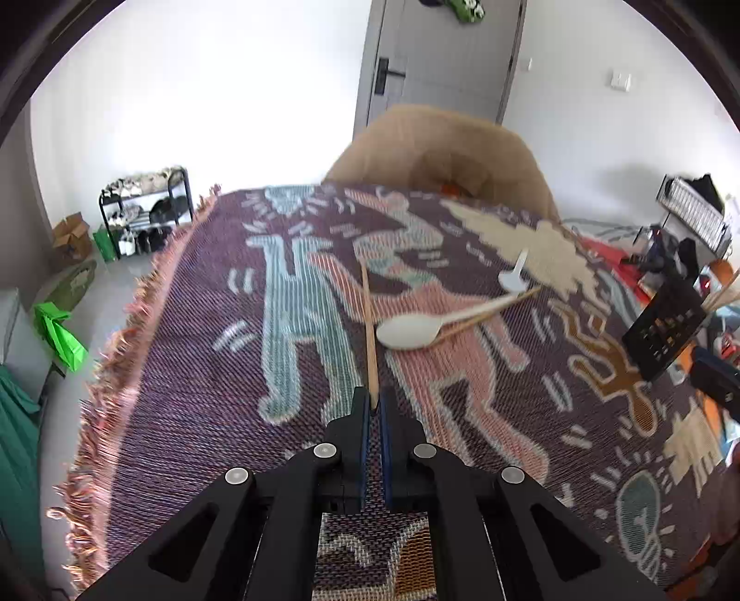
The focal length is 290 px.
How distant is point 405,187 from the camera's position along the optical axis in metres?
0.609

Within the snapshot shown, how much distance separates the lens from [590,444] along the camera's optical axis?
16.6cm

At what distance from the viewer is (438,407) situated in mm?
184

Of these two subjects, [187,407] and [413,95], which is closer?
[187,407]

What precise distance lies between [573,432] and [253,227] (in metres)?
0.394

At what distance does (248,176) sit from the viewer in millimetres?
1429

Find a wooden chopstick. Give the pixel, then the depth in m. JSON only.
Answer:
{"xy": [368, 333], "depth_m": 0.221}

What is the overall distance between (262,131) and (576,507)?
1798 millimetres

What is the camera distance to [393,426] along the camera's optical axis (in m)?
0.091

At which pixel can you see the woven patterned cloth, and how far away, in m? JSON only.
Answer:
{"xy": [194, 370], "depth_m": 0.173}

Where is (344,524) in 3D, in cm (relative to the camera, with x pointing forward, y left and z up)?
(12.5, 1.5, -11.0)

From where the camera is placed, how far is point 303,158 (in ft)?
4.650

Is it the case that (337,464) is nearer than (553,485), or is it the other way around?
(337,464)

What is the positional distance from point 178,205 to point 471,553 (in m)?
1.860

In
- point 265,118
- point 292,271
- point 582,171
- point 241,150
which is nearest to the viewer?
point 292,271

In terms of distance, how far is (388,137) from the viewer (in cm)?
55.1

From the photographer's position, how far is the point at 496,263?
32.9cm

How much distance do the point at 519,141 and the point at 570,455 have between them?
71.8 cm

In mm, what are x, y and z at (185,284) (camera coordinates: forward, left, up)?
(231, 181, 36)
